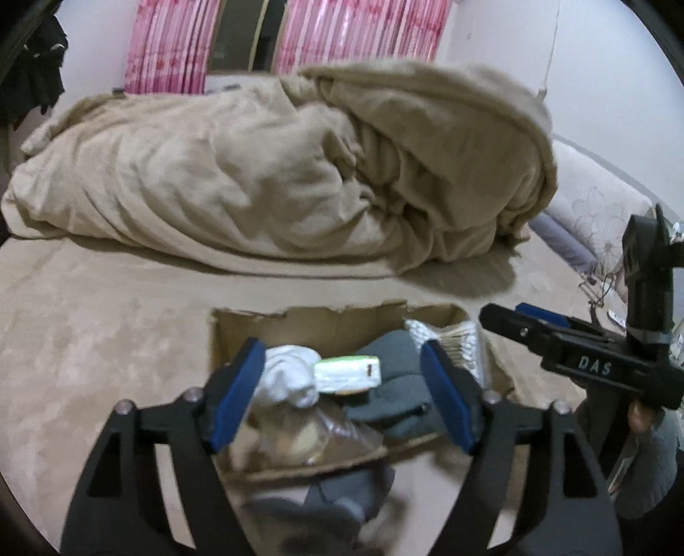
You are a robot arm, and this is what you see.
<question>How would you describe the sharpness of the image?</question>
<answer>Somewhat blurry and soft.</answer>
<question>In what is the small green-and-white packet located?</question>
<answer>The packet is inside an open cardboard box.</answer>
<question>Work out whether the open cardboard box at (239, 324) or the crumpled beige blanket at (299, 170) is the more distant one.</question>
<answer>The crumpled beige blanket sits farther back.</answer>
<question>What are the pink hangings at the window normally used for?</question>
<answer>Curtains are normally used to block light and provide privacy.</answer>
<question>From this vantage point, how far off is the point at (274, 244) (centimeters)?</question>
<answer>I'd estimate 32.8 cm.</answer>
